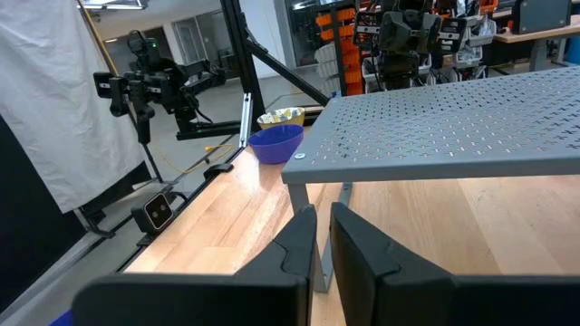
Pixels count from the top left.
Q: Which is the far one, point x=101, y=141 or point x=253, y=112?
(A) point x=253, y=112
(B) point x=101, y=141
A: (B)
Q: Which one's nearer, point x=20, y=295 or point x=436, y=195?
(A) point x=20, y=295
(B) point x=436, y=195
A: (B)
Q: Camera distance of point x=244, y=196?
(A) 32.7 centimetres
(B) 49.5 centimetres
(C) 75.1 centimetres
A: (B)
Q: Could you estimate how far point x=484, y=128 is from the camera?
(A) 43.9 centimetres
(B) 21.2 centimetres
A: (B)
